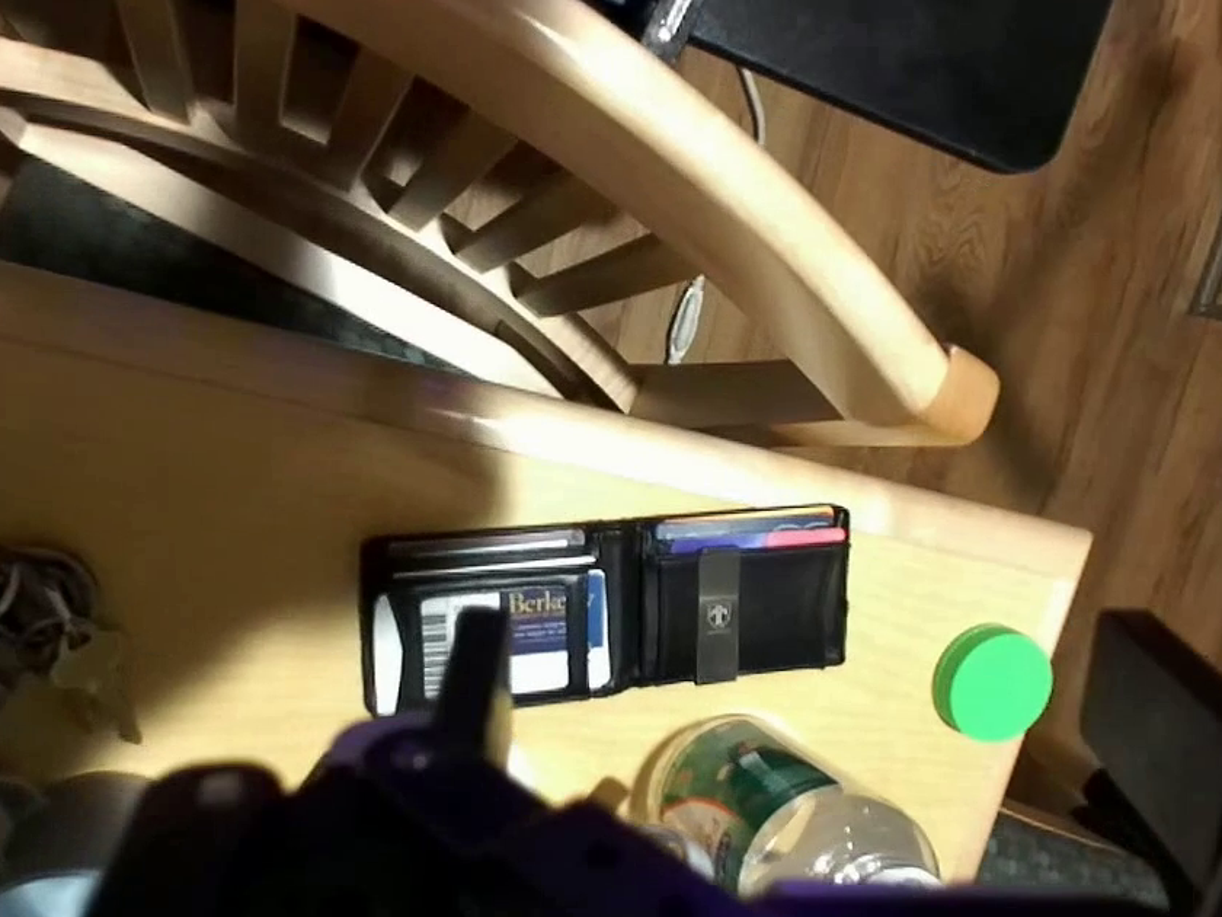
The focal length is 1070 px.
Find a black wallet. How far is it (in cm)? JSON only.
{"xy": [662, 598], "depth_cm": 49.8}
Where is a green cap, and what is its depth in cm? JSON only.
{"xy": [991, 686], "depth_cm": 55.4}
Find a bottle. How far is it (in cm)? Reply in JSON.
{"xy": [739, 791], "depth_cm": 47.5}
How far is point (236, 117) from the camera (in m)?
0.571
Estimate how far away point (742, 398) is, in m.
0.557
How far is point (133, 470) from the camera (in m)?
0.425
